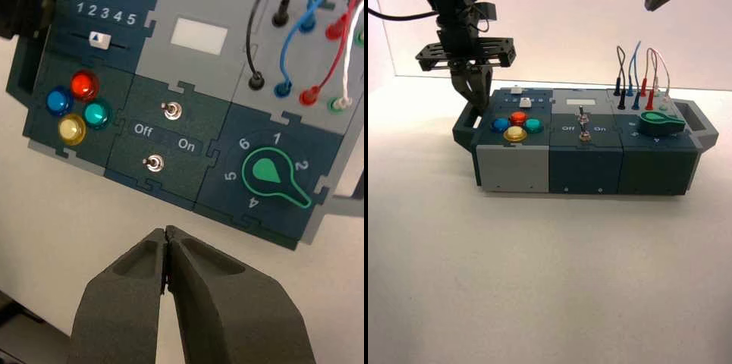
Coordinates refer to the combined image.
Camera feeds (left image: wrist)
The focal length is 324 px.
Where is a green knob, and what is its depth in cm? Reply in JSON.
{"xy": [275, 174], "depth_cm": 27.4}
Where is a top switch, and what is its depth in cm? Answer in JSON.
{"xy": [172, 112], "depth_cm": 31.7}
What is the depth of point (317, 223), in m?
0.285
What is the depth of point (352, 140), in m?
0.271
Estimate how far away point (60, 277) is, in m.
0.452
